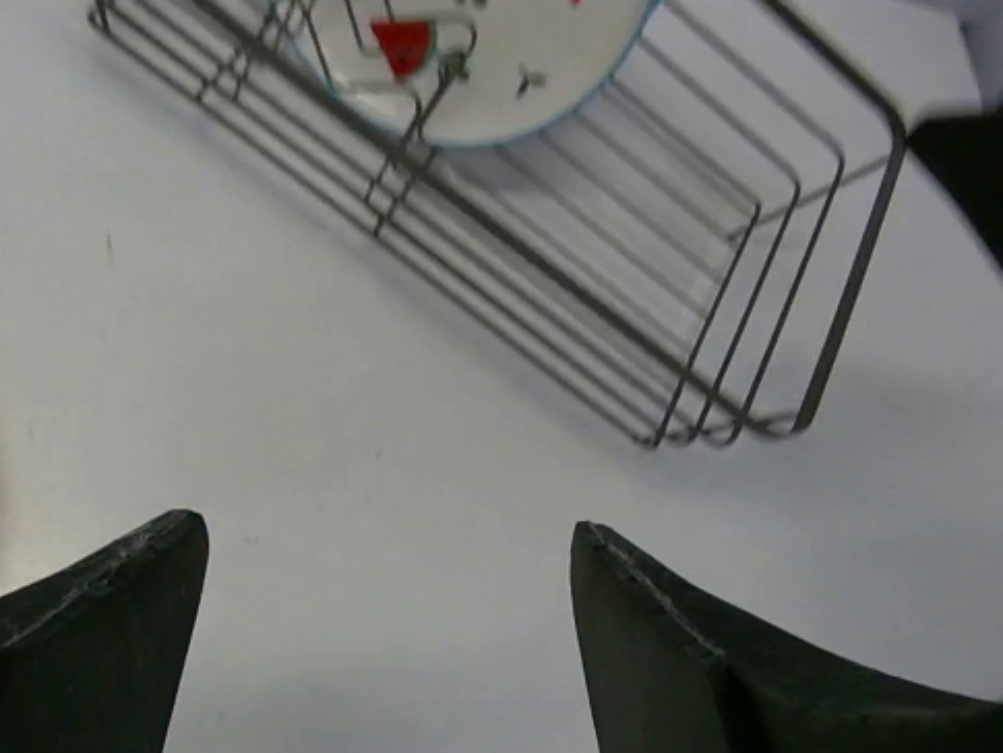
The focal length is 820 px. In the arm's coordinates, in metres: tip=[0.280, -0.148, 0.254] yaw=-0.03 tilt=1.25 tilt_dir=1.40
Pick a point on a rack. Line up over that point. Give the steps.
Rack: pixel (671, 249)
Spot straight below the gripper: (190, 644)
Error right in the picture ≈ 0.279 m
Error up in the picture ≈ 0.262 m
Picture right, in the arm's axes = (cos(yaw), sin(yaw)) = (cos(-0.03), sin(-0.03)) = (1.000, -0.030)
Picture up, in the arm's axes = (-sin(yaw), cos(yaw)) = (0.030, 1.000)
Move = error right × picture right + error up × picture up = 0.279 × (1.000, -0.030) + 0.262 × (0.030, 1.000) = (0.287, 0.254) m
Goal = tip + move = (0.280, -0.148) + (0.287, 0.254) = (0.567, 0.106) m
Length of the move = √(0.287² + 0.254²) = 0.383 m
Already lined up (within 0.02 m)? 0.383 ≥ 0.02, so no
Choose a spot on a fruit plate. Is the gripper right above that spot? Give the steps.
Fruit plate: pixel (520, 27)
Spot straight below the gripper: (190, 644)
Error right in the picture ≈ 0.116 m
Error up in the picture ≈ 0.296 m
Picture right, in the arm's axes = (cos(yaw), sin(yaw)) = (cos(-0.03), sin(-0.03)) = (1.000, -0.030)
Picture up, in the arm's axes = (-sin(yaw), cos(yaw)) = (0.030, 1.000)
Move = error right × picture right + error up × picture up = 0.116 × (1.000, -0.030) + 0.296 × (0.030, 1.000) = (0.125, 0.293) m
Goal = tip + move = (0.280, -0.148) + (0.125, 0.293) = (0.405, 0.145) m
Length of the move = √(0.125² + 0.293²) = 0.319 m
Lined up (within 0.02 m)? 0.319 ≥ 0.02, so no
